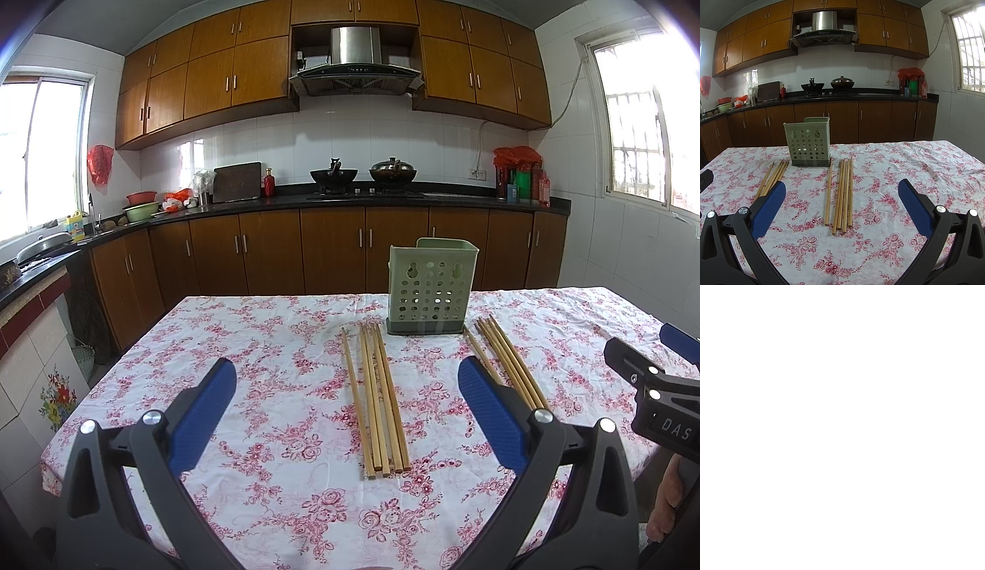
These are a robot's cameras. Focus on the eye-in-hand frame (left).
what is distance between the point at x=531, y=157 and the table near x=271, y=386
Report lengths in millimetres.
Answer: 2391 millimetres.
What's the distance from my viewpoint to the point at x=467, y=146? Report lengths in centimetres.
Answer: 184.7 centimetres.
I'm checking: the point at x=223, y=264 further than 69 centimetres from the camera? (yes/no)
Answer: Yes.
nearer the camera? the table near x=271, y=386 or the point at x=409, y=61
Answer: The table near x=271, y=386.
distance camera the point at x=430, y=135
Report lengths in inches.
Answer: 72.0 inches.
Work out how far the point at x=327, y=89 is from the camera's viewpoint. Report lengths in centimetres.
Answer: 156.1 centimetres.
